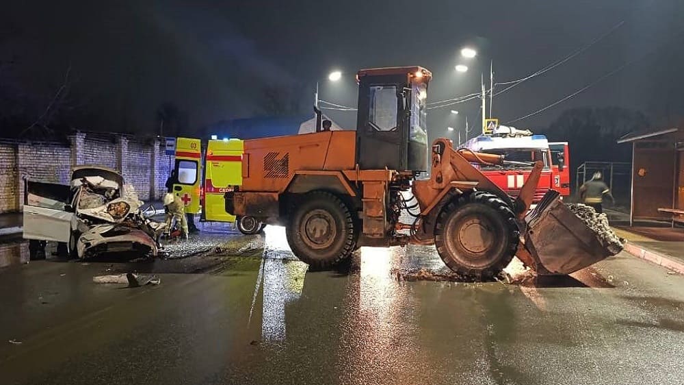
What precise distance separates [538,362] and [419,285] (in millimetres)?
3104

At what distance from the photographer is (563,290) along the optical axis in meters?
7.28

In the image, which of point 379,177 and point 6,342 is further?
point 379,177

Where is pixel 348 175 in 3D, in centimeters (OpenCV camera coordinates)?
(11, -30, 853)

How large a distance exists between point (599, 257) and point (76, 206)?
9203 mm

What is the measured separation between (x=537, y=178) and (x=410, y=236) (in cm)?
227

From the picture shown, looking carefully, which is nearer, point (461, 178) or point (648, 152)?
point (461, 178)

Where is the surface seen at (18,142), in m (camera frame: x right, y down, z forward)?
(-11.15, -1.73, 17.27)

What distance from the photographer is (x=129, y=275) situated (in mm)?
7594

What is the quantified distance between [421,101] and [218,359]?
593 centimetres

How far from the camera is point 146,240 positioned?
938 centimetres

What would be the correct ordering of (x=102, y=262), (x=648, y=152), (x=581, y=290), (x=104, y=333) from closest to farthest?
(x=104, y=333)
(x=581, y=290)
(x=102, y=262)
(x=648, y=152)

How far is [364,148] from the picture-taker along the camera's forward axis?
8531 mm

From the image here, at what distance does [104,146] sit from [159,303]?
17.3 metres

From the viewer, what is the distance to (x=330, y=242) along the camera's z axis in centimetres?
866

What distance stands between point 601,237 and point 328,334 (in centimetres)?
453

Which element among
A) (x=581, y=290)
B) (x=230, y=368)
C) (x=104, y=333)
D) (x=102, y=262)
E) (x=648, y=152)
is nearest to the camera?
(x=230, y=368)

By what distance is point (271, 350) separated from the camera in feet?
15.9

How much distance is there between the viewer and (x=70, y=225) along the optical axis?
9.66 m

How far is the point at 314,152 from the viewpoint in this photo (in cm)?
884

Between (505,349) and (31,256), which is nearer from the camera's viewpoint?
(505,349)

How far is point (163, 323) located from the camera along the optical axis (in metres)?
5.73

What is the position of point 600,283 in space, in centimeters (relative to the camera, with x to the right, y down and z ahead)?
(407, 142, 787)
